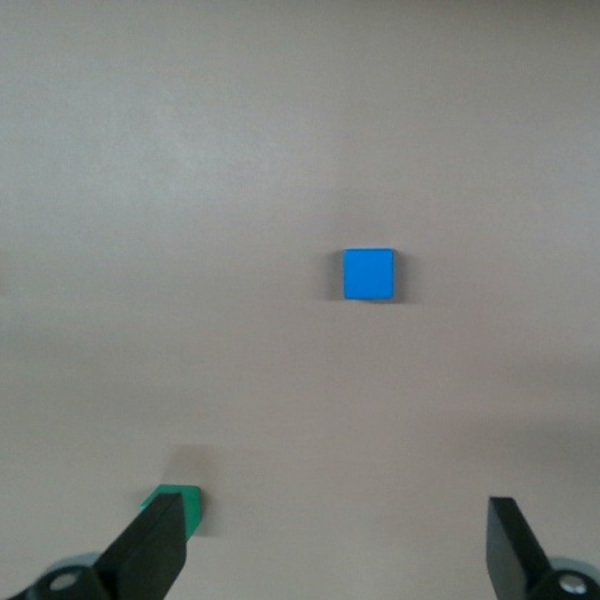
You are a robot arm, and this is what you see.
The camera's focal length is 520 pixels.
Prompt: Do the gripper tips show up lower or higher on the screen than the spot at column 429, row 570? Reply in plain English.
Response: The gripper tips are higher in the 2D image.

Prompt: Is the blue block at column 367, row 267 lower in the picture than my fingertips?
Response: No.

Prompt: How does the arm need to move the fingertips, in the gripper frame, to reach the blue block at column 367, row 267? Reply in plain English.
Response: 0.2 inches right, 2.9 inches up and 14.3 inches forward in the hand's frame.

